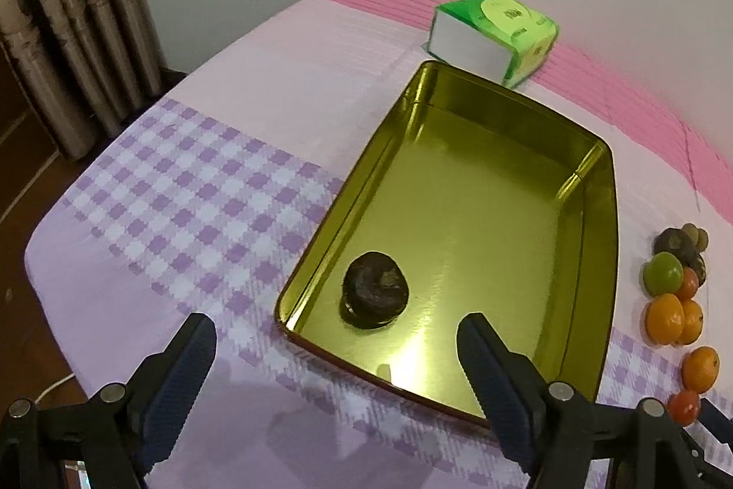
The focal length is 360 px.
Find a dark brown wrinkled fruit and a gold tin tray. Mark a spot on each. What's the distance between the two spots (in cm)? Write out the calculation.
Dark brown wrinkled fruit: at (373, 283), depth: about 19.3 cm
Gold tin tray: at (491, 199), depth: about 25.9 cm
Difference in the image plane: about 11.0 cm
Depth difference = 25.9 - 19.3 = 6.6 cm
Distance = sqrt(difference in the image plane^2 + depth difference^2) = sqrt(11.0^2 + 6.6^2) = 12.8 cm
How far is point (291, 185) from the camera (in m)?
0.257
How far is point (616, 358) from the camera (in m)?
0.194
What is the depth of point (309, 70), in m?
0.329
